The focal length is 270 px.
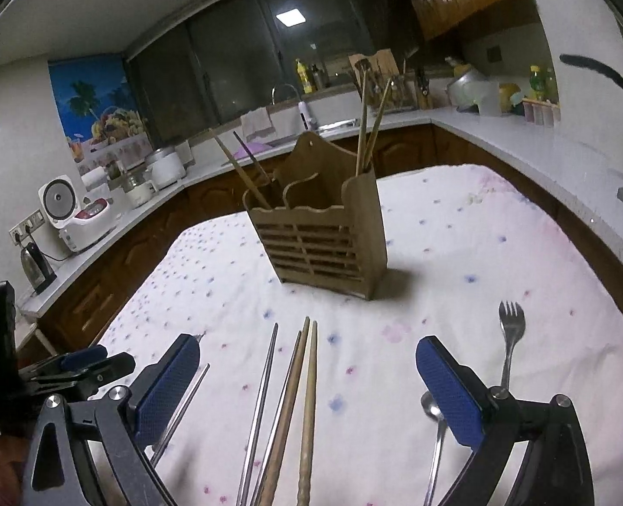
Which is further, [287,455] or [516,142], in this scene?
[516,142]

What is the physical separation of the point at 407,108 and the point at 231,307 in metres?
1.552

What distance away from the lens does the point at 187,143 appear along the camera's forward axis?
184.7 cm

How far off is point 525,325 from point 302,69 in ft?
5.969

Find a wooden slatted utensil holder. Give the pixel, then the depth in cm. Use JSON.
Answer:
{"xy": [322, 244], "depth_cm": 29.0}

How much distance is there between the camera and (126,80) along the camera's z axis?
1613 mm

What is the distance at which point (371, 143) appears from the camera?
0.832 ft

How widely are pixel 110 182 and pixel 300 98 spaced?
1.422 meters

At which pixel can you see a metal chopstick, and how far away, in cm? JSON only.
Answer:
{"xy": [259, 409], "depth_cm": 21.2}

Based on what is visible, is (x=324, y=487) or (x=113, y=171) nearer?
(x=324, y=487)

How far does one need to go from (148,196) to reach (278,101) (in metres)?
1.137

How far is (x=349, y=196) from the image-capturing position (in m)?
0.239

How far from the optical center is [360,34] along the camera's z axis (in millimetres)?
1379

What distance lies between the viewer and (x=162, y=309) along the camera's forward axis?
404 mm

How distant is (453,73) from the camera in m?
1.254

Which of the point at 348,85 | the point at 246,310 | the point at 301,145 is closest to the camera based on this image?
the point at 301,145

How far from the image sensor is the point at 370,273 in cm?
28.9

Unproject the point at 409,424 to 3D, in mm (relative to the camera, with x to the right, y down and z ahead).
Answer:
(76, 131, 164)

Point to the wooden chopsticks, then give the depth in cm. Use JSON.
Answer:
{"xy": [307, 413], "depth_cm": 19.8}

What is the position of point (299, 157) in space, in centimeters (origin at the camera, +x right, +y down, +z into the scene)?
(-1.4, -11.8, 31.5)

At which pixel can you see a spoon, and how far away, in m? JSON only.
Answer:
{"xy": [436, 454], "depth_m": 0.134}

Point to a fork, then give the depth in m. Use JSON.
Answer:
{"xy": [511, 335], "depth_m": 0.187}
